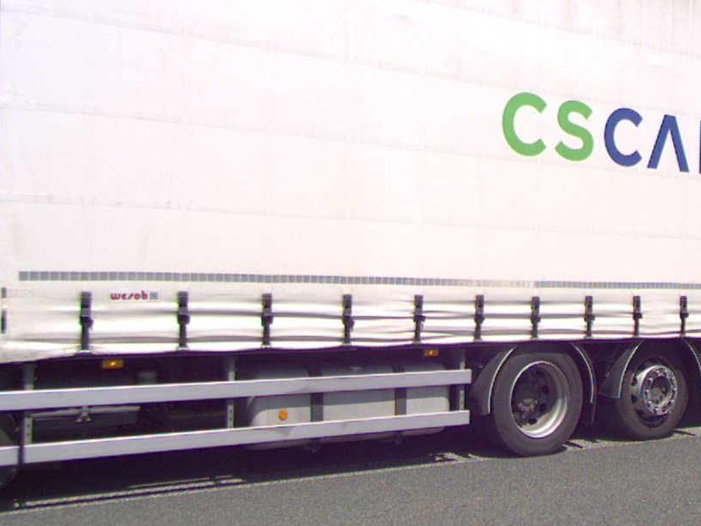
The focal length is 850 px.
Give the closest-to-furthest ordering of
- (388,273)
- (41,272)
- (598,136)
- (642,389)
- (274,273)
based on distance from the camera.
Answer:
(41,272)
(274,273)
(388,273)
(598,136)
(642,389)

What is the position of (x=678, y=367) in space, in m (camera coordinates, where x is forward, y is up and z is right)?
(7.41, -0.91, 2.99)

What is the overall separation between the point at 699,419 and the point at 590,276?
86.5 inches

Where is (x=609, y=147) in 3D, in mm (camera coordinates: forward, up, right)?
(6906, 927, 2174)

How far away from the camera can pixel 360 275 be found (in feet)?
19.7

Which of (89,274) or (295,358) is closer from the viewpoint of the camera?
(89,274)

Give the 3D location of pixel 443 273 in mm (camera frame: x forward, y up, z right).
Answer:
(6275, -76, 706)

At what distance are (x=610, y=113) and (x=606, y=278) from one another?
1.31 meters

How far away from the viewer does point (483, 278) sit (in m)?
6.42

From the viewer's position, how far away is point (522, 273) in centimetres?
670

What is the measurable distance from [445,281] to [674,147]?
2.45 meters

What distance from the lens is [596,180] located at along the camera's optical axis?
269 inches

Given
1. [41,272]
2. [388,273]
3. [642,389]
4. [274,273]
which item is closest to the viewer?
[41,272]

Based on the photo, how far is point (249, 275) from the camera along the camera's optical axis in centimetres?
566

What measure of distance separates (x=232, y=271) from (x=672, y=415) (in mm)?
4957

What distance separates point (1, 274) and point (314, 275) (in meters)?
1.88

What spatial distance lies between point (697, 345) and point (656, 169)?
1.66 metres

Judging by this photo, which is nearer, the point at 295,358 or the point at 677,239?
the point at 295,358

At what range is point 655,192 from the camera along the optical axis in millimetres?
7103

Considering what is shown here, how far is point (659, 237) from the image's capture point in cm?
713

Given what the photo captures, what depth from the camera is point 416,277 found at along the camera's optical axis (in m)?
6.17

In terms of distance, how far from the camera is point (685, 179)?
7249 mm
